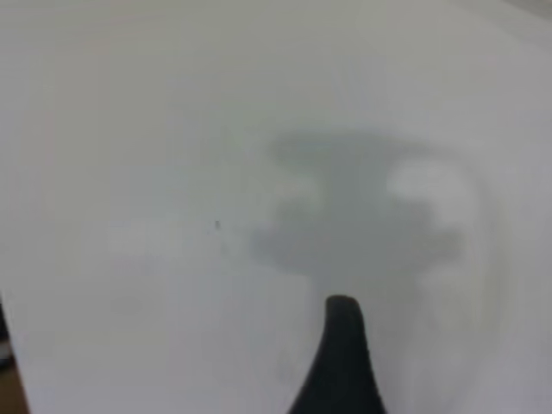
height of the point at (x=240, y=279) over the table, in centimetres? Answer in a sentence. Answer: Its height is 0.0 cm.
